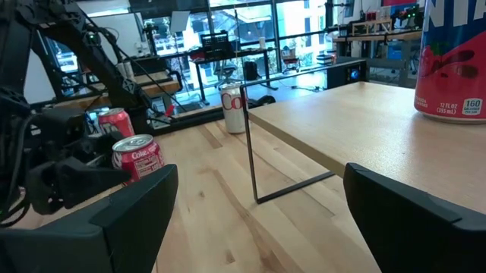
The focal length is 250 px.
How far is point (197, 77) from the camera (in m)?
3.861
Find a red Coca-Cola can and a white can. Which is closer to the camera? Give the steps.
Red Coca-Cola can: pixel (137, 158), depth ≈ 32.3 cm
White can: pixel (233, 103), depth ≈ 64.0 cm
Compare the depths: 32.3 < 64.0
Answer: red Coca-Cola can
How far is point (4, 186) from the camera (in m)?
0.272
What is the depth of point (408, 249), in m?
0.076
